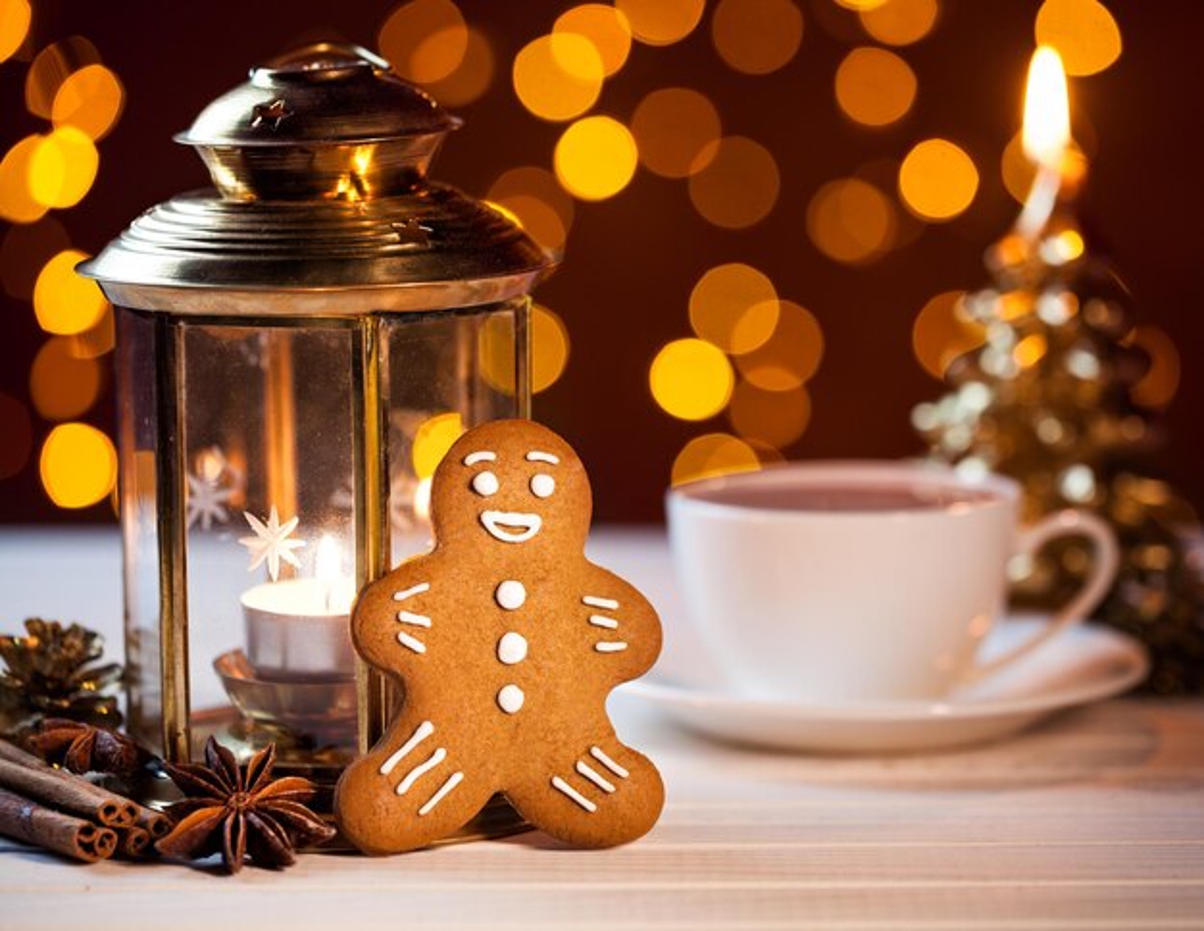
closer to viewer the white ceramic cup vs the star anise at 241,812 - The star anise.
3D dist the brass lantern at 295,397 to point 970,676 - 23.8 centimeters.
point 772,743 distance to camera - 81.1 centimeters.
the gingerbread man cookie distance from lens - 70.5 centimeters.
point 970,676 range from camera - 85.2 centimeters.
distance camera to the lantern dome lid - 70.2 centimeters.
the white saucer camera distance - 79.1 centimeters.
